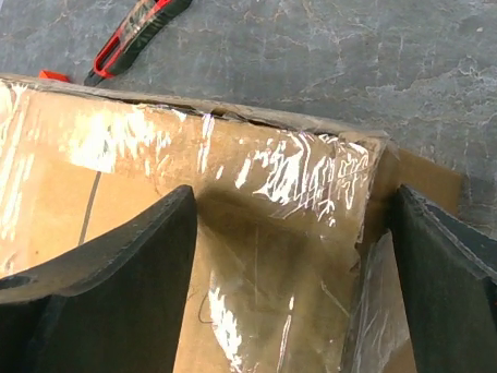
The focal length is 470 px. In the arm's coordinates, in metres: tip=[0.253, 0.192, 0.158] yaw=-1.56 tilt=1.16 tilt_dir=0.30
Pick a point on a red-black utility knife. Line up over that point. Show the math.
Red-black utility knife: pixel (164, 2)
Where the gripper would land: (293, 194)
Error right in the picture: about -0.225 m
Error up in the picture: about 0.184 m
Picture right, in the arm's axes = (cos(yaw), sin(yaw)) = (cos(-1.56), sin(-1.56)) = (0.011, -1.000)
Picture up, in the arm's axes = (-sin(yaw), cos(yaw)) = (1.000, 0.011)
Move = error right * picture right + error up * picture up = -0.225 * (0.011, -1.000) + 0.184 * (1.000, 0.011) = (0.182, 0.227) m
Goal = tip + move = (0.253, 0.192) + (0.182, 0.227) = (0.435, 0.419) m
Length of the move = sqrt(0.182^2 + 0.227^2) = 0.291 m
Lined up before the move (within 0.02 m)? 0.291 >= 0.02, so no
